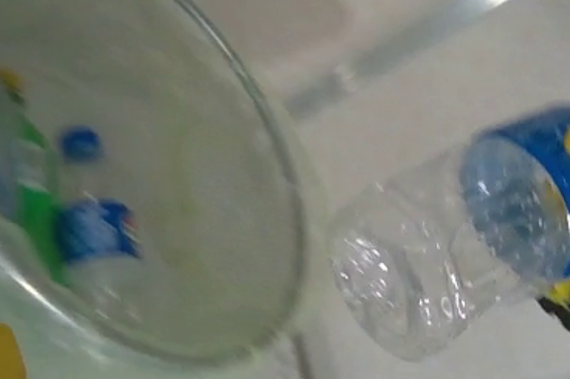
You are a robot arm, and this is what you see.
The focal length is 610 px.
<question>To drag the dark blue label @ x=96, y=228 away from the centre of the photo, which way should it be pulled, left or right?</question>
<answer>left</answer>
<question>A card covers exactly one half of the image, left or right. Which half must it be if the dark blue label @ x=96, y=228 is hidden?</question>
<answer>left</answer>
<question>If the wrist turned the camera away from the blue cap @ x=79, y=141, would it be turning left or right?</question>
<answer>right</answer>
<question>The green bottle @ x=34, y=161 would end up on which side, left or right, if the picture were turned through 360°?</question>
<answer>left</answer>
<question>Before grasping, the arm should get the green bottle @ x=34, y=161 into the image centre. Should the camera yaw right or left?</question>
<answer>left</answer>
